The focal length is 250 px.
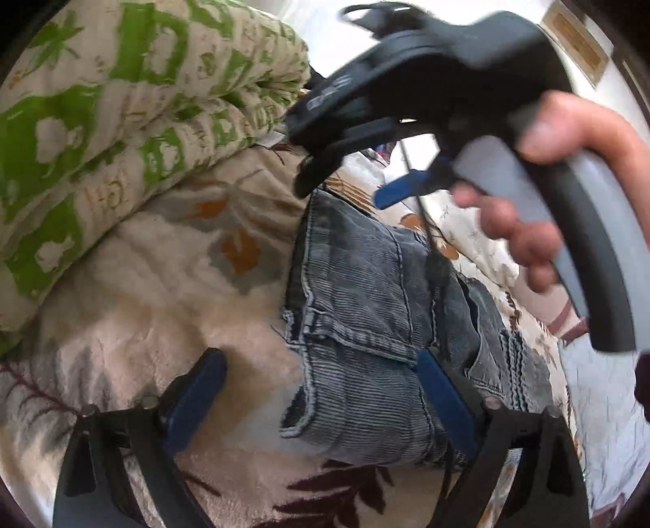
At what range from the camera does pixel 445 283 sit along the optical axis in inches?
6.59

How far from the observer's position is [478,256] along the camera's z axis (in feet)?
1.386

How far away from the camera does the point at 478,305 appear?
269 mm

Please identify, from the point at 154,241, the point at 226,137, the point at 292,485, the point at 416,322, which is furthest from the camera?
the point at 226,137

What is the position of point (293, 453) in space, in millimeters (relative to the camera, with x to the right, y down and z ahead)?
(-13, 80, 93)

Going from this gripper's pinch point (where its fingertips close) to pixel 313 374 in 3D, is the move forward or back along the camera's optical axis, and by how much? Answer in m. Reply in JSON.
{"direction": "back", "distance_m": 0.044}

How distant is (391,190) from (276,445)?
0.603ft

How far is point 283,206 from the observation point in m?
0.213

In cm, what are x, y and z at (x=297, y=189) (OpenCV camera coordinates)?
(-1.5, -5.6, 15.0)

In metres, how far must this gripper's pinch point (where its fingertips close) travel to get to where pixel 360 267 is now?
0.049

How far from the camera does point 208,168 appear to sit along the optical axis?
187 mm

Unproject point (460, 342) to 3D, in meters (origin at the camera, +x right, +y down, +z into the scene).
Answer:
(0.094, 0.043, 0.146)

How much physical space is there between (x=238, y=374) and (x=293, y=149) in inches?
12.25

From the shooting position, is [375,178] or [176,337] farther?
[375,178]

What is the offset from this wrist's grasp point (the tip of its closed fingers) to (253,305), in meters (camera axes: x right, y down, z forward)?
(-0.036, -0.020, 0.000)

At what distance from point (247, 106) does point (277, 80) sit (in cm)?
7.7

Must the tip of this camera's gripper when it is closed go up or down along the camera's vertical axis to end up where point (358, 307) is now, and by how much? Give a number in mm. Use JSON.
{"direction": "up", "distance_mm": 21}

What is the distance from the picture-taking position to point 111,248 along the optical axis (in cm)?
9.5

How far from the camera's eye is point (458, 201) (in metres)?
0.101

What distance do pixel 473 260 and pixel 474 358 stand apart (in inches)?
13.80

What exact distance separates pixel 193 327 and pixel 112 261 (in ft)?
0.186

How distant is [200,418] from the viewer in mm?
75

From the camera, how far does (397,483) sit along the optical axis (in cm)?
10.1

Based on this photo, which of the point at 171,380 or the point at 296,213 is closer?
the point at 171,380

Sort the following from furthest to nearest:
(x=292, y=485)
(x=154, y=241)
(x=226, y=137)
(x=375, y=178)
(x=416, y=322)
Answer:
(x=375, y=178) > (x=226, y=137) > (x=416, y=322) > (x=154, y=241) > (x=292, y=485)

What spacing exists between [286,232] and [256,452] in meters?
0.153

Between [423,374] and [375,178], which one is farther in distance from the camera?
[375,178]
